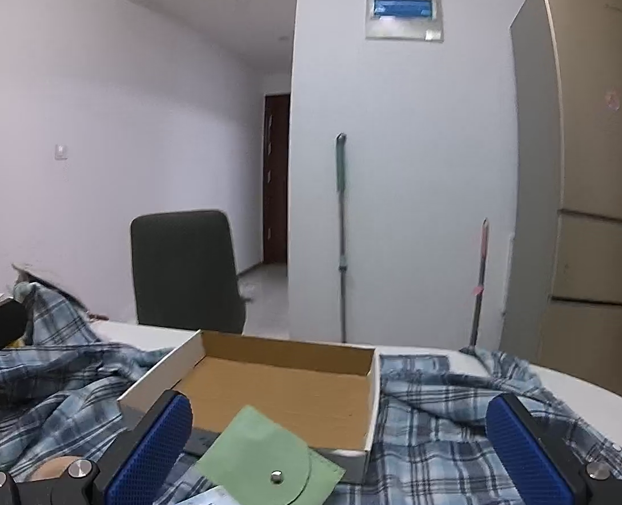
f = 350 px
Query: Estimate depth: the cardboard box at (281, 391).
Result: 0.38 m.
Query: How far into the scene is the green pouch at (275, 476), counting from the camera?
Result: 0.22 m.
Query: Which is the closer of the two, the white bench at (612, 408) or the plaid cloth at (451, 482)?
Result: The plaid cloth.
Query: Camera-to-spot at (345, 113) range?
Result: 1.38 m.
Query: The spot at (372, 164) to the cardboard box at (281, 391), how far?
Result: 1.16 m.
